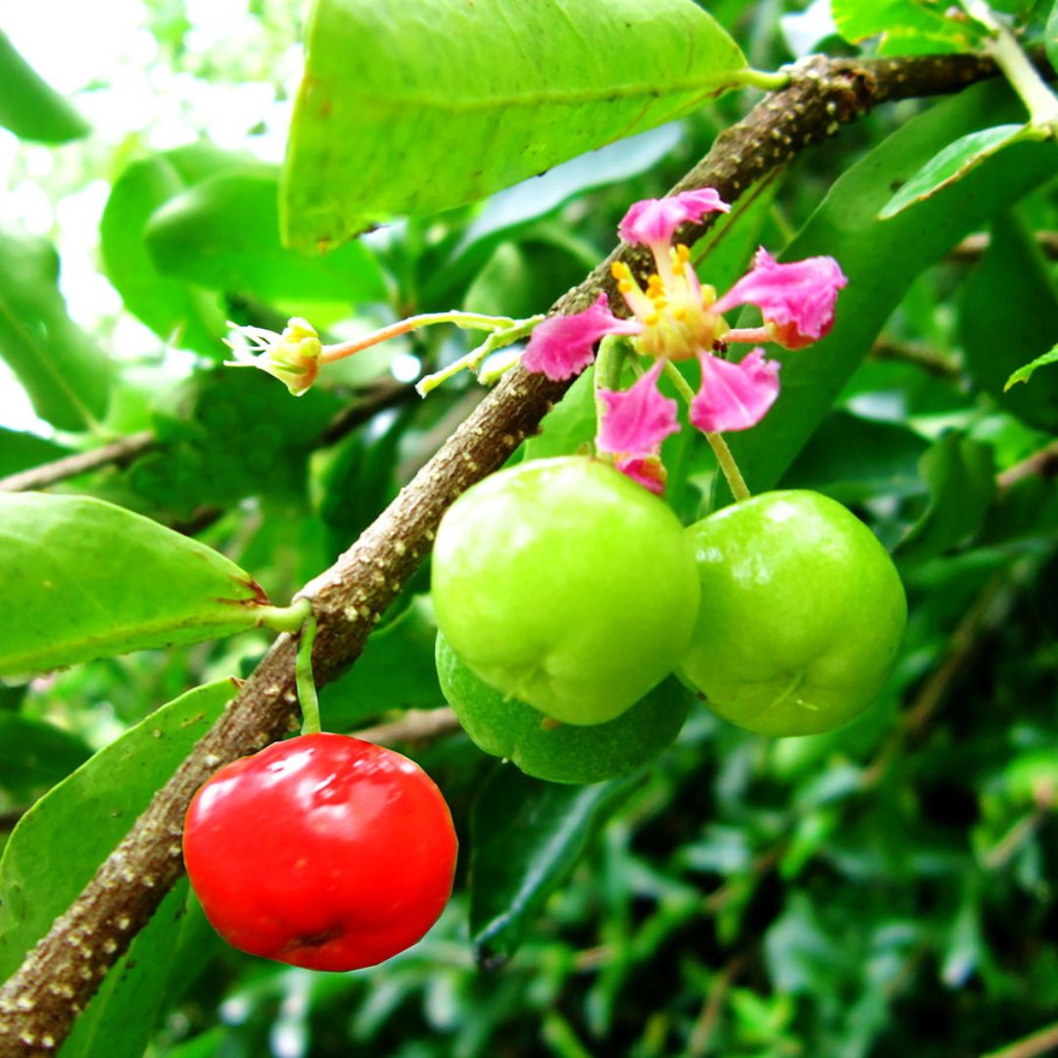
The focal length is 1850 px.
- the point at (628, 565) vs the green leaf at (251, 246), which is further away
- the green leaf at (251, 246)
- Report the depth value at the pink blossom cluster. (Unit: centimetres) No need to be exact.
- around 14 centimetres
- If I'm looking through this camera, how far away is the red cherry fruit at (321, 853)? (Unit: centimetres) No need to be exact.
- around 13 centimetres
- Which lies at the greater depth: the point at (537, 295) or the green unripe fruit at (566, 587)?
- the point at (537, 295)
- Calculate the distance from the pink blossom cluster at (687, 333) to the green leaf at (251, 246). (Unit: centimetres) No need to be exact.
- around 12 centimetres
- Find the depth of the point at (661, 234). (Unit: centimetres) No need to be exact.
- around 14 centimetres
